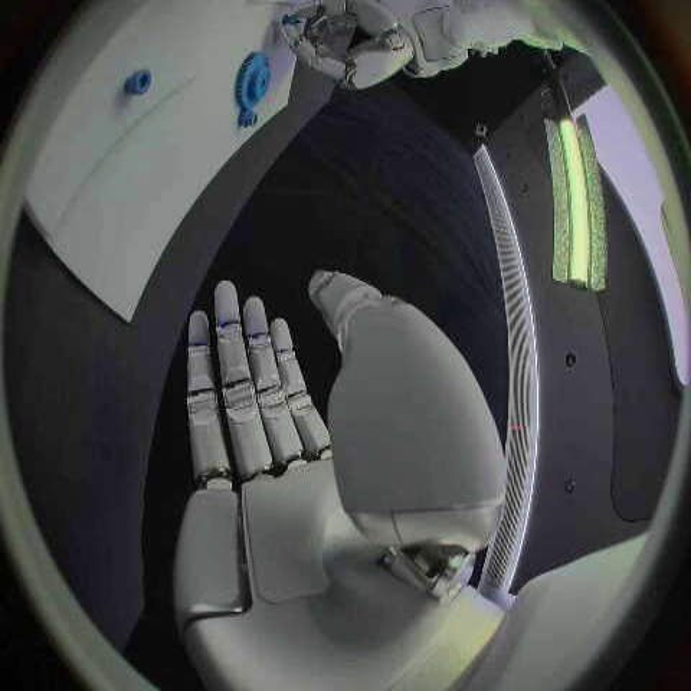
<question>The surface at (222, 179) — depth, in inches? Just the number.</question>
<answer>7.7</answer>
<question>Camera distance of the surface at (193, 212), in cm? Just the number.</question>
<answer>16.9</answer>
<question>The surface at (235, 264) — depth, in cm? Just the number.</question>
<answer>27.2</answer>
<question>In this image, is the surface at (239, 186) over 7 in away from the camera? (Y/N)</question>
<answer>Y</answer>
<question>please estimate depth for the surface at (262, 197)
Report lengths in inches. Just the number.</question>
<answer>12.1</answer>
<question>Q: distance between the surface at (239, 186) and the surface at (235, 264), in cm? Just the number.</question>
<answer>10.6</answer>
